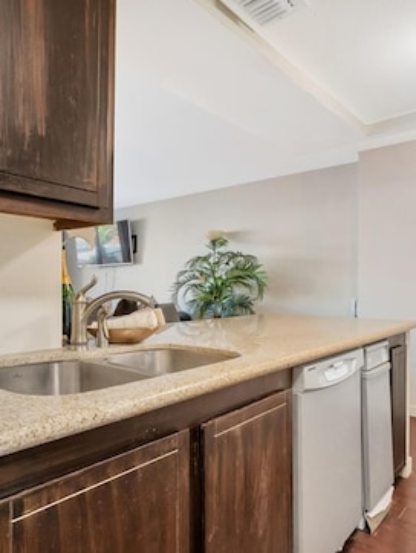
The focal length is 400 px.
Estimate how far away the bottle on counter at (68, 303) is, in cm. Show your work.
Opposite edges: (65, 251), (65, 344)
True size ≈ 36.2 cm
Size in the image = 344 − 251 = 93 px
Depth = focal length × true size / size in the image = 400 × 36.2 / 93 = 155.7 cm
